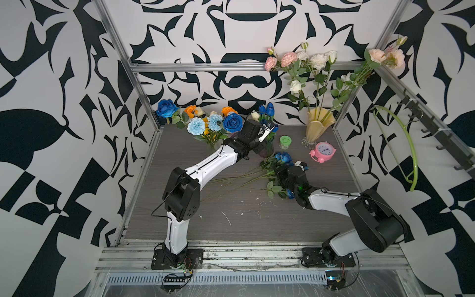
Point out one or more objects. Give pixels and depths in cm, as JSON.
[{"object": "white rose stems", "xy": [320, 63], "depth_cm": 87.1}, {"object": "black hook rail", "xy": [447, 142], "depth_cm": 56.4}, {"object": "blue orange mixed bouquet", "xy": [209, 126], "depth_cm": 73.5}]
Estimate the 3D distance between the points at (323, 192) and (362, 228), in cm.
17.0
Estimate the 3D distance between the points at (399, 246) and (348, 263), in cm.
25.3
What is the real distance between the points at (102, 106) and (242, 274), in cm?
87.9
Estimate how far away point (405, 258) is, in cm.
76.4
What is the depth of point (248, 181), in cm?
96.0
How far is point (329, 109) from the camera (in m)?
1.00
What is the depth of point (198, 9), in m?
0.77
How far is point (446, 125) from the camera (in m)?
0.61
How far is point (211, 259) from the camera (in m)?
0.76
